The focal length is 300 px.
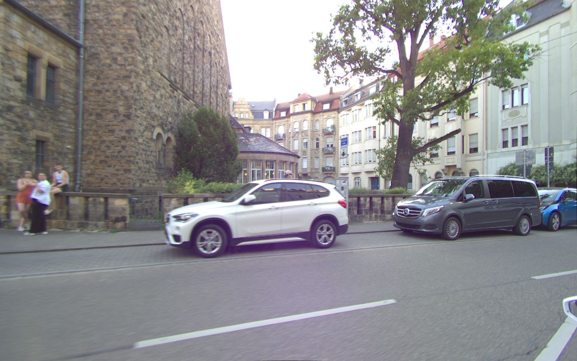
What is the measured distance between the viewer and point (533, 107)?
26.3 m

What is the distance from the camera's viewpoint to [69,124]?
1193 cm

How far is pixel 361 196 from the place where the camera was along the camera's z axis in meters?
12.2

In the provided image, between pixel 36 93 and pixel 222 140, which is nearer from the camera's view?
pixel 36 93

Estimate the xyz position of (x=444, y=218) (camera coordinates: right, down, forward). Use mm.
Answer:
(4395, 982, 8441)

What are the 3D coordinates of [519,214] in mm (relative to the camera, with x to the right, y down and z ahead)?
(7546, 995, 9778)

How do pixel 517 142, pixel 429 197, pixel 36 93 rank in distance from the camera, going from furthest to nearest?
pixel 517 142
pixel 36 93
pixel 429 197

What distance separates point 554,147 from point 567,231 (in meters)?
19.5

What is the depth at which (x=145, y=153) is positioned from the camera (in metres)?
13.2

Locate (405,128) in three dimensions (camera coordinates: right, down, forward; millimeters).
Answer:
(7302, -3326, 18833)

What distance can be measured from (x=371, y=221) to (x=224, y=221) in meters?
7.04

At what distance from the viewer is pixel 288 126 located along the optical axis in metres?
63.2

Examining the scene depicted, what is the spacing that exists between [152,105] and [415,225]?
12.4 meters

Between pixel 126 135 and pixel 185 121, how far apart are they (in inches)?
192

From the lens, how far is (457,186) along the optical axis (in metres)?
8.88

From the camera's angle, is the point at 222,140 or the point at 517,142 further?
the point at 517,142

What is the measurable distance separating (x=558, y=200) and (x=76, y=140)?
19015mm

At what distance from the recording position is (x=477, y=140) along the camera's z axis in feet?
102

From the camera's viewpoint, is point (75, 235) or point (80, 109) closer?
point (75, 235)

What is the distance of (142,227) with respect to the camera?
29.8 ft

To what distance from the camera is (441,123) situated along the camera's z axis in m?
34.1

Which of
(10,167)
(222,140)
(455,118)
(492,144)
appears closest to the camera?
(10,167)

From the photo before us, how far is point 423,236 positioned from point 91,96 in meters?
13.5
